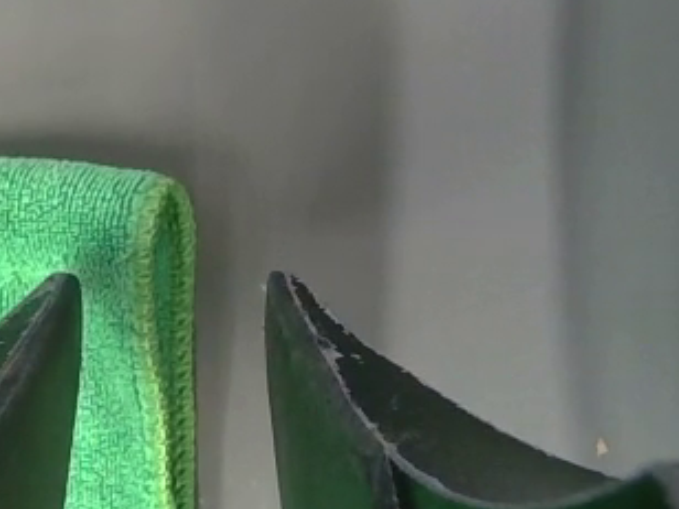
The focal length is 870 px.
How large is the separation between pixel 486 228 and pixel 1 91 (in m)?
0.093

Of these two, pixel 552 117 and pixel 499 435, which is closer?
pixel 499 435

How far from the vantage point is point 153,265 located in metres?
0.149

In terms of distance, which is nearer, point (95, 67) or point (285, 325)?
point (285, 325)

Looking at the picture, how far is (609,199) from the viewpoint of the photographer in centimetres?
15.6

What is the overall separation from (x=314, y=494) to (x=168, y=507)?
0.260 feet

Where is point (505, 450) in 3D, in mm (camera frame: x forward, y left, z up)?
(83, -15, -17)

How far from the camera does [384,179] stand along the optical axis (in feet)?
0.514

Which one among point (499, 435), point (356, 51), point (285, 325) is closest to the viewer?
point (499, 435)

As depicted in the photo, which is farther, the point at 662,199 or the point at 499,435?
the point at 662,199

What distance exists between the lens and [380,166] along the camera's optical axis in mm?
156

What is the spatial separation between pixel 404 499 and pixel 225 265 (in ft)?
0.340

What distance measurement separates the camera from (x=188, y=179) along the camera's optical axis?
6.25 inches

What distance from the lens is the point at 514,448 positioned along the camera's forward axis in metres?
0.084

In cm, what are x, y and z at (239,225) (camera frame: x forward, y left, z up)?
(16.1, 1.9, 0.5)

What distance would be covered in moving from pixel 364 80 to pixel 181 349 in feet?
0.193

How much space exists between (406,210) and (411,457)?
0.084 meters

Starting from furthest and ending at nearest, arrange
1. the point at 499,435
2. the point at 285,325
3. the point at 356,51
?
the point at 356,51 > the point at 285,325 > the point at 499,435

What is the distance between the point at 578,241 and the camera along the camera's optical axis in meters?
0.158

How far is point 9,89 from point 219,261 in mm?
52

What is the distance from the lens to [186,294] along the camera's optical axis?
0.158 m

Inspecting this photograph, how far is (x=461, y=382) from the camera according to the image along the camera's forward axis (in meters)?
0.168

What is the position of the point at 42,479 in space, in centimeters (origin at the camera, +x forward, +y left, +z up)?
(10.4, 3.6, -2.8)
